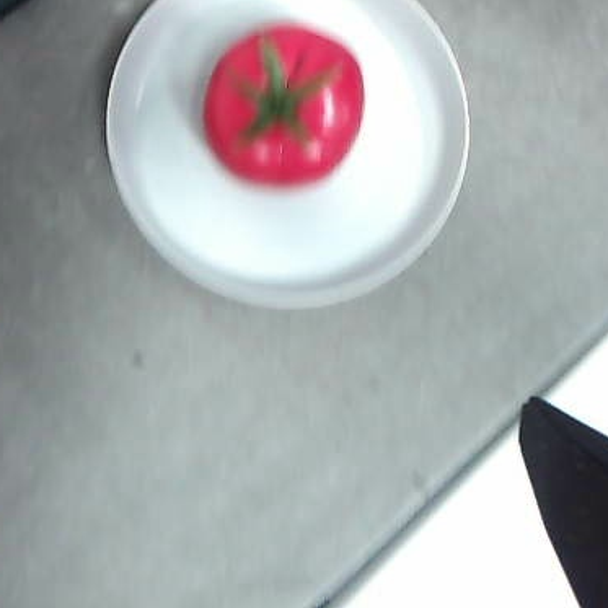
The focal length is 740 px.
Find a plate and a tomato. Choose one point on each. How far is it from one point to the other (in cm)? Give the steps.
Plate: pixel (308, 245), depth ≈ 38.7 cm
Tomato: pixel (287, 88), depth ≈ 33.8 cm
Difference across the image ≈ 7.3 cm
Depth difference = 38.7 − 33.8 = 4.9 cm
Distance = √(difference across the image² + depth difference²) = √(7.3² + 4.9²) = 8.8 cm
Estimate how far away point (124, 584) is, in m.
0.367
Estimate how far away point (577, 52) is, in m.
0.411
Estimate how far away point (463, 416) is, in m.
0.386
